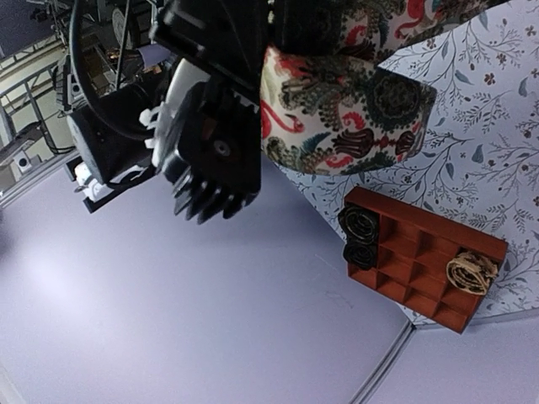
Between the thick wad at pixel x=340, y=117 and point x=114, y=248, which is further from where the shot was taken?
Probably point x=114, y=248.

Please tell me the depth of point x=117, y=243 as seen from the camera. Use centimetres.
The camera is 62.8 cm from point x=117, y=243.

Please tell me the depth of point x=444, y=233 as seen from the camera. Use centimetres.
The depth is 44.2 cm.

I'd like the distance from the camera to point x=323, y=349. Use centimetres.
Estimated at 69.1 cm.

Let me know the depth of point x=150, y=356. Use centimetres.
Estimated at 56.1 cm.

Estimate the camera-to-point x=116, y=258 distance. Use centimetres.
Point x=116, y=258 sits about 61.5 cm away.

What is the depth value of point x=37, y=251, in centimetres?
It's roughly 54.6 cm from the lens.

